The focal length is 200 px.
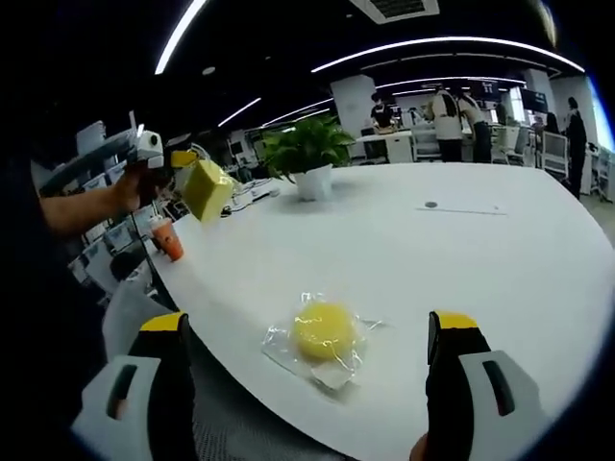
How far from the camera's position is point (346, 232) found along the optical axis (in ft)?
1.71

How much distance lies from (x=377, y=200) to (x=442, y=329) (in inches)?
25.14

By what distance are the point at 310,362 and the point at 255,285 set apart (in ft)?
0.76

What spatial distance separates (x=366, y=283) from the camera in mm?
339

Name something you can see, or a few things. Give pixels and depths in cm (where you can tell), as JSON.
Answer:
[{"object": "white table", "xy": [501, 259]}, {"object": "yellow block", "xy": [208, 189], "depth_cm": 28.9}, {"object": "clear wrapper", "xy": [338, 371]}, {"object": "round yellow sample", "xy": [324, 331], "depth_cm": 22.8}]

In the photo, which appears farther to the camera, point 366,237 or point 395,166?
point 395,166

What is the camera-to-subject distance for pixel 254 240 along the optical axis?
638 mm

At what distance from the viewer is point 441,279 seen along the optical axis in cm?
28.1

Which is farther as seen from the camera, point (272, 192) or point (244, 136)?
point (244, 136)

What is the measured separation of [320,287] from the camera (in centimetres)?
36.4

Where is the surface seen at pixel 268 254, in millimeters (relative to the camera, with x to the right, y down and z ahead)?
(-107, 75, 527)

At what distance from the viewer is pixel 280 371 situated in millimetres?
222

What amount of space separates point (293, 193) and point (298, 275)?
69.8 centimetres

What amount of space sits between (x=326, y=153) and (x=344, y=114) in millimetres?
5131

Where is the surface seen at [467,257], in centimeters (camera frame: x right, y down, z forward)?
(30.3, 5.9, 29.6)

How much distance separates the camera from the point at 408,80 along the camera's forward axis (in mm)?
4060

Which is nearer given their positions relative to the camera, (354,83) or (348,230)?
(348,230)

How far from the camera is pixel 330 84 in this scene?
4.66 metres
